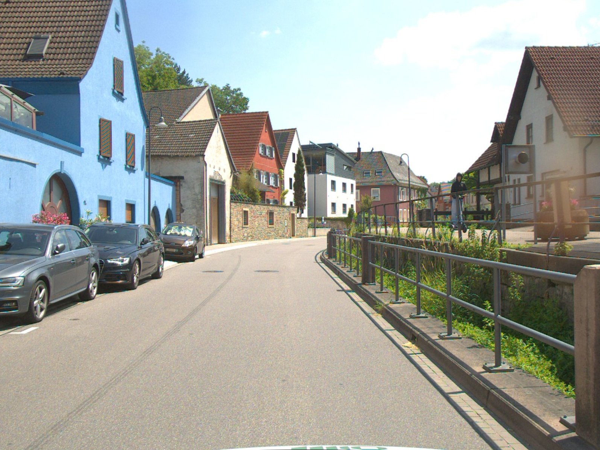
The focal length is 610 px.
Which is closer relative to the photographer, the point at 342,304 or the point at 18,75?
the point at 342,304

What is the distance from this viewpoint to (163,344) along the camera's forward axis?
7859mm

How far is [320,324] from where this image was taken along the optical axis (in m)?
9.42

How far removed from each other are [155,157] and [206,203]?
4286mm

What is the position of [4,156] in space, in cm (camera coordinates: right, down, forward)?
(-794, -175, 1636)

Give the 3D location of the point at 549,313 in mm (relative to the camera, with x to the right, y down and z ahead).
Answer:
(3056, 1035, 7400)

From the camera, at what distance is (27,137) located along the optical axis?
1782 cm

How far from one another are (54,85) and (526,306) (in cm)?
1925

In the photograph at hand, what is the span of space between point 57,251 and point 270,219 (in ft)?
141

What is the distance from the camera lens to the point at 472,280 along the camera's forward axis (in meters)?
9.81

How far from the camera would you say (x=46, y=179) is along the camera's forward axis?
62.7 feet

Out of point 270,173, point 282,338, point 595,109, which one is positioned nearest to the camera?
point 282,338

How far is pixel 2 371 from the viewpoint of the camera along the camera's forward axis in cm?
641

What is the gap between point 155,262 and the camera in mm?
16501

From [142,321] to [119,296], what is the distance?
3544 millimetres

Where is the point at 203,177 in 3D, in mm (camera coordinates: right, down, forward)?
(-6157, -2875, 38554)

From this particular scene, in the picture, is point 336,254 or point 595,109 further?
point 595,109

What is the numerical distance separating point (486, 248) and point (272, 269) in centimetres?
1200

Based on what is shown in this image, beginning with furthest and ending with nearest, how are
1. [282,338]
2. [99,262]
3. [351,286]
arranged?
[351,286], [99,262], [282,338]

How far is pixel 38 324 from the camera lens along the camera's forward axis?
9157 millimetres

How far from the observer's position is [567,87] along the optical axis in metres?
29.3

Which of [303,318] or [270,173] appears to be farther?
[270,173]

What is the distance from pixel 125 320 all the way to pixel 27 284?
1.59 metres
